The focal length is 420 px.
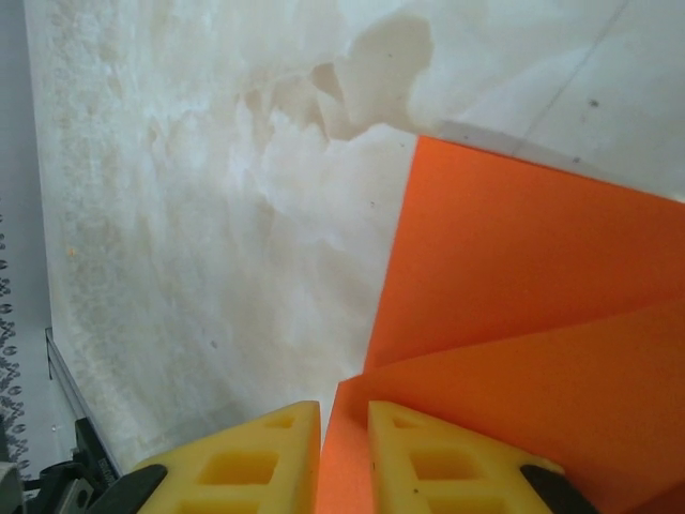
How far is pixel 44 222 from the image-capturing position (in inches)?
18.76

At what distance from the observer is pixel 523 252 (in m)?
0.073

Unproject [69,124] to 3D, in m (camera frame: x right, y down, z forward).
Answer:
(-0.223, -0.112, 0.339)

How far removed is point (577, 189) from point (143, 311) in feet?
0.787

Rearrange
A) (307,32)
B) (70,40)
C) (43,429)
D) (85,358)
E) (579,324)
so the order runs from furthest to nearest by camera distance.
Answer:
1. (43,429)
2. (85,358)
3. (70,40)
4. (307,32)
5. (579,324)

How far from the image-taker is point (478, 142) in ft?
0.275

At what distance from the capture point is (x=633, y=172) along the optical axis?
2.59 inches

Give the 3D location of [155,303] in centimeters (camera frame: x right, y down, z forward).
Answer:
(-10.3, 2.3, 23.1)

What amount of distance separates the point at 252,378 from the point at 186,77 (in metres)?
0.126

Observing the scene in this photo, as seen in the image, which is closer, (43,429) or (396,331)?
(396,331)

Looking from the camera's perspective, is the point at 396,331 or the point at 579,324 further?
the point at 396,331

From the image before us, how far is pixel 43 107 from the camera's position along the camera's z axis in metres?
0.411

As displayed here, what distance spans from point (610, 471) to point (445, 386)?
0.028 m

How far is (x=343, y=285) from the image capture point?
11.7 cm

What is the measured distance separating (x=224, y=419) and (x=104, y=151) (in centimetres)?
19.7

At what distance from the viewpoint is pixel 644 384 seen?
0.059 m

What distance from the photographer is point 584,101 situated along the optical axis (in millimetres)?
70

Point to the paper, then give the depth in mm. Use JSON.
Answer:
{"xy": [535, 278], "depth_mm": 71}
